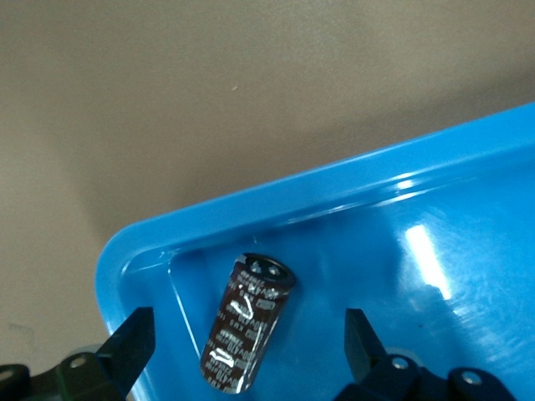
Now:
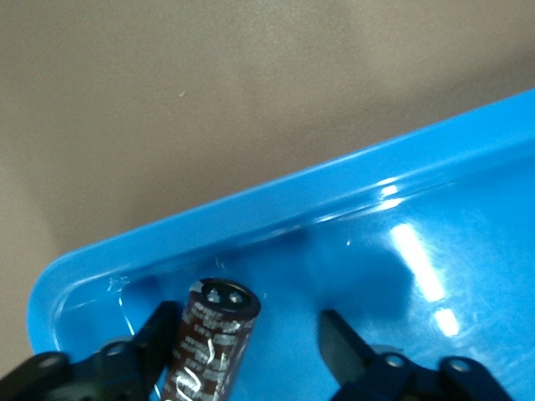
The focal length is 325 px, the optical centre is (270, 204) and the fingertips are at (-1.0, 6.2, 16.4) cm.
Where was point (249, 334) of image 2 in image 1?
[285, 302]
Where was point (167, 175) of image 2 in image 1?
[217, 159]
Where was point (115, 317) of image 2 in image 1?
[164, 283]
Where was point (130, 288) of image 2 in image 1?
[178, 259]
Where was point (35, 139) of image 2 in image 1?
[100, 124]
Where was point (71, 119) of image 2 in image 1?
[133, 106]
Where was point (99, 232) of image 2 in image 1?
[151, 209]
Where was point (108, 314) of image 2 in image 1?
[159, 280]
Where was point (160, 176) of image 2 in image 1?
[210, 161]
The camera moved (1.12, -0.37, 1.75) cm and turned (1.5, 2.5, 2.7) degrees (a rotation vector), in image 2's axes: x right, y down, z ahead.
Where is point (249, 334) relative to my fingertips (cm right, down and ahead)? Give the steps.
Match in image 1: (285, 302)
Lens distortion: small
Without the rotation = (285, 302) rotated by (-1.5, -2.5, -2.7) degrees = (276, 311)
Shift in x = 276 - 249 = 27 px
Pixels from centre = 276 - 270 = 6 px
Depth = (focal length * move right - pixels from centre * move ahead) / shift = (325 * 1.12 - 6 * 1.75) / 27 = (364 - 10.5) / 27 = 353.5 / 27 = 13.1 cm
Right of the camera = (x - centre x) * depth / focal length = (249 - 270) * 13.1 / 325 = -0.8 cm
Down from the camera = (y - centre y) * depth / focal length = (334 - 204) * 13.1 / 325 = 5.2 cm
From the fingertips = (right, down, depth) - fingertips = (-0.8, 5.2, 13.1) - (-1.0, 6.2, 16.4) = (0.2, -1.0, -3.3) cm
Between the fingers? maybe
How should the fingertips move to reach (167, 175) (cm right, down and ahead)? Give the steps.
Match in image 1: (217, 159)
Lens distortion: small
Without the rotation = (217, 159) rotated by (-1.5, -2.5, -2.7) degrees = (201, 170)
Shift in x = 201 - 167 = 34 px
Pixels from centre = 201 - 270 = -69 px
Depth = (focal length * move right - pixels from centre * move ahead) / shift = (325 * 1.12 - (-69) * 1.75) / 34 = (364 - (-120.75)) / 34 = 484.75 / 34 = 14.3 cm
Right of the camera = (x - centre x) * depth / focal length = (167 - 270) * 14.3 / 325 = -4.5 cm
Down from the camera = (y - centre y) * depth / focal length = (175 - 204) * 14.3 / 325 = -1.3 cm
From the fingertips = (right, down, depth) - fingertips = (-4.5, -1.3, 14.3) - (-1.0, 6.2, 16.4) = (-3.5, -7.5, -2.1) cm
Between the fingers? no
